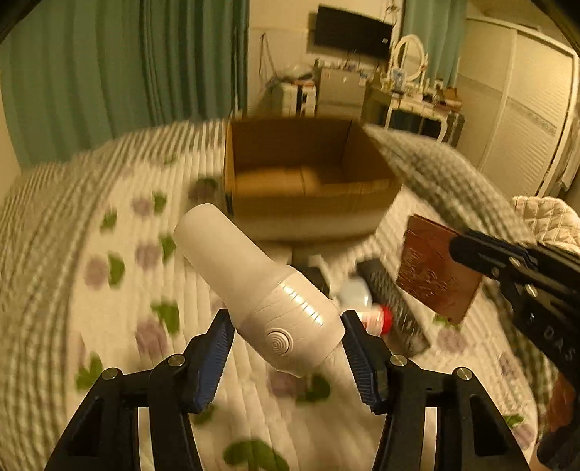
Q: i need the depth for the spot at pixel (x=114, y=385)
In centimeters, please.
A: 5.2cm
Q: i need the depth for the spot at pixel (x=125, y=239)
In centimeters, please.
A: 27.3cm
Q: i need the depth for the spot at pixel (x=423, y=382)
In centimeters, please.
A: 6.0cm
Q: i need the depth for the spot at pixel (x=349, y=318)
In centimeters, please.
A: 10.7cm
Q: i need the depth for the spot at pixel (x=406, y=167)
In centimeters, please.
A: 45.1cm
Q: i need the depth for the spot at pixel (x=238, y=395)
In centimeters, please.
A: 18.2cm
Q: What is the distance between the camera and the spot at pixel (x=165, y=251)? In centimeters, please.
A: 28.7cm
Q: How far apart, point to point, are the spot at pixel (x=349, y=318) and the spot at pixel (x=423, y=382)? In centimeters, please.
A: 5.1cm
